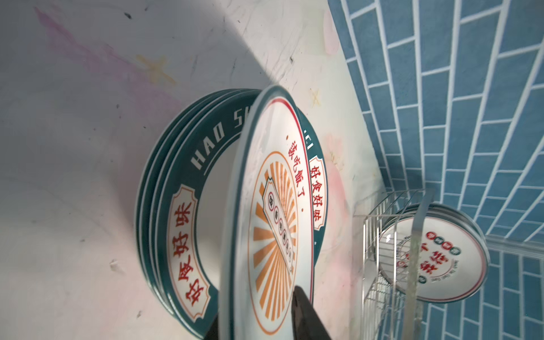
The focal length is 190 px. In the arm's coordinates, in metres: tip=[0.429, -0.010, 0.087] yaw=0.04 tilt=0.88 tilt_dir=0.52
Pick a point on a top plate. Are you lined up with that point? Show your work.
Top plate: at (252, 293)
Spot straight below the gripper: (259, 294)
Offset right in the picture ≈ -0.006 m
Offset up in the picture ≈ 0.004 m
Picture right, in the arm's axes = (cos(yaw), sin(yaw)) = (cos(0.04), sin(0.04)) = (0.999, 0.040)
Picture up, in the arm's axes = (-sin(yaw), cos(yaw)) = (-0.040, 0.999)
Move = offset right × picture right + offset up × picture up = -0.006 × (0.999, 0.040) + 0.004 × (-0.040, 0.999) = (-0.006, 0.004) m
New position = tip + move = (0.429, -0.010) + (-0.006, 0.004) = (0.423, -0.006) m
Distance to move = √((-0.006)² + 0.004²) = 0.007 m
Lined up (within 0.02 m)? 0.007 < 0.02, so yes
